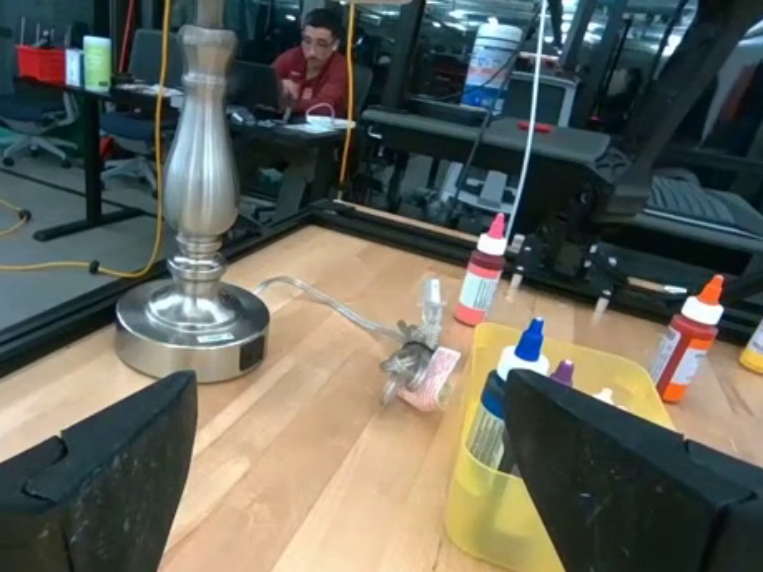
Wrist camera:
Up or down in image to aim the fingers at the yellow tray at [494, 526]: down
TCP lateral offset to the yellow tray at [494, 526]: right by 86 mm
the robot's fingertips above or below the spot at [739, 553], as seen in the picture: above
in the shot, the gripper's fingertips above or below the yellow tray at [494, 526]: above
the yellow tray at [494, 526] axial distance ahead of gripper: 122 mm
